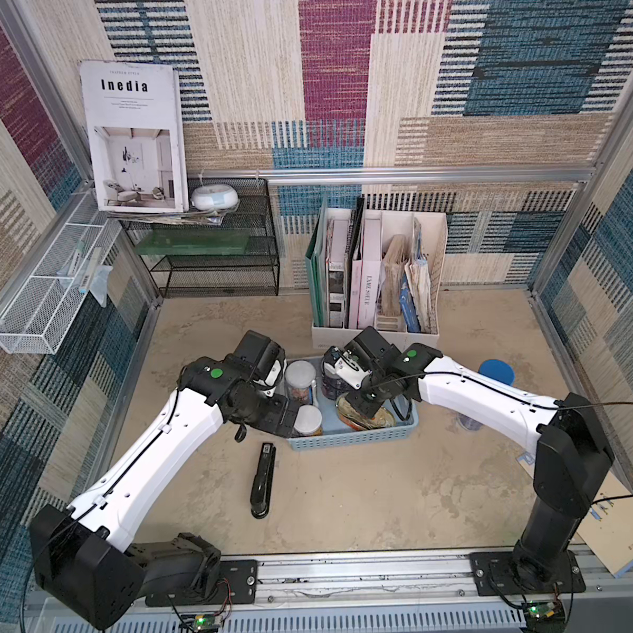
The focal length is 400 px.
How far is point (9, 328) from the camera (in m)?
0.665
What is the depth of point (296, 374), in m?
0.881
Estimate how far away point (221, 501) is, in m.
0.846
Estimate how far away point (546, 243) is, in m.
1.151
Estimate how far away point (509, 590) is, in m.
0.734
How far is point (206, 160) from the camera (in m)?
0.942
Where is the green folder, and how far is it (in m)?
(316, 257), 0.866 m
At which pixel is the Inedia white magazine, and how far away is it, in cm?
(134, 111), 77.4 cm
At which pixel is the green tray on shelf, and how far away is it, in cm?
(210, 242), 104.1 cm
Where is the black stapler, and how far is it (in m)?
(261, 490), 0.819 m
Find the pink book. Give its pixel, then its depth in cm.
(365, 313), 105.4 cm
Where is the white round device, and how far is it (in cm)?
(211, 197), 87.1 cm
